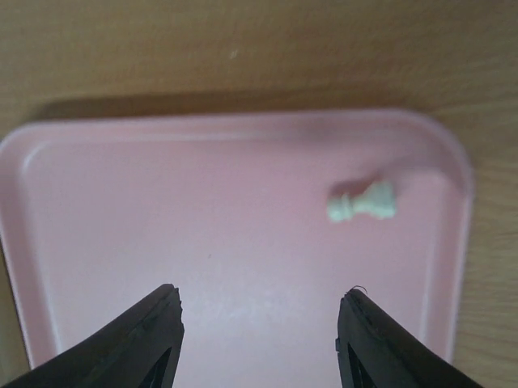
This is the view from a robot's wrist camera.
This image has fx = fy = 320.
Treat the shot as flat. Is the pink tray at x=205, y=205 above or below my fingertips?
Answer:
above
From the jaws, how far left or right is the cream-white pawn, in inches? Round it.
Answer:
right 2 inches
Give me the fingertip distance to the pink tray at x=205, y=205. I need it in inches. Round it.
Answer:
around 3 inches
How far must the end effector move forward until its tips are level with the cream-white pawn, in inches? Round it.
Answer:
around 2 inches
